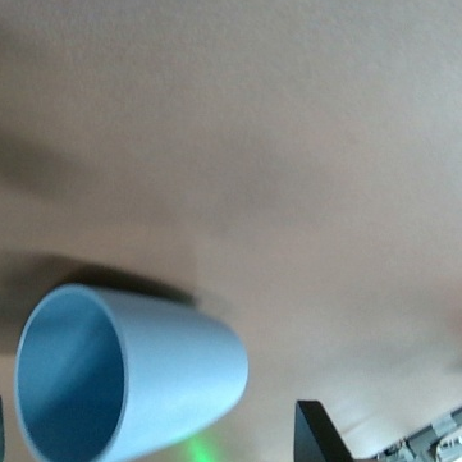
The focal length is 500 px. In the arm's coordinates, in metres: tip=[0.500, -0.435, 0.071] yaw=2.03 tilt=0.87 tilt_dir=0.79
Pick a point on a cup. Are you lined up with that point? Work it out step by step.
Cup: at (151, 369)
Where the gripper would land, going straight down: (108, 313)
Error right in the picture ≈ 0.010 m
Error up in the picture ≈ -0.020 m
Picture right, in the arm's axes = (cos(yaw), sin(yaw)) = (cos(2.03), sin(2.03)) = (-0.443, 0.896)
Picture up, in the arm's axes = (-sin(yaw), cos(yaw)) = (-0.896, -0.443)
Move = error right × picture right + error up × picture up = 0.010 × (-0.443, 0.896) + (-0.020) × (-0.896, -0.443) = (0.013, 0.018) m
Target = tip + move = (0.500, -0.435) + (0.013, 0.018) = (0.513, -0.417) m
Distance to move = √(0.013² + 0.018²) = 0.022 m
Lined up (within 0.02 m)? 0.022 ≥ 0.02, so no
